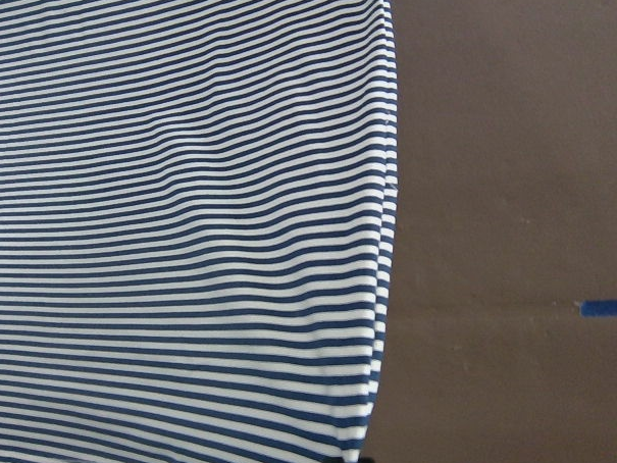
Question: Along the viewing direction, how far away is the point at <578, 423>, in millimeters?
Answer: 317 mm.

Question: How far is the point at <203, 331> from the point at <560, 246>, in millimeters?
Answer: 236 mm.

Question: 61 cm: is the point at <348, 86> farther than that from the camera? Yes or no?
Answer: No.

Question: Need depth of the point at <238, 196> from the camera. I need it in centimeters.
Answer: 25.6 cm.

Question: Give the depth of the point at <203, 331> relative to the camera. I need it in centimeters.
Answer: 22.6 cm.

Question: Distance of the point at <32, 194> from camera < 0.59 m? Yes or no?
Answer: Yes.

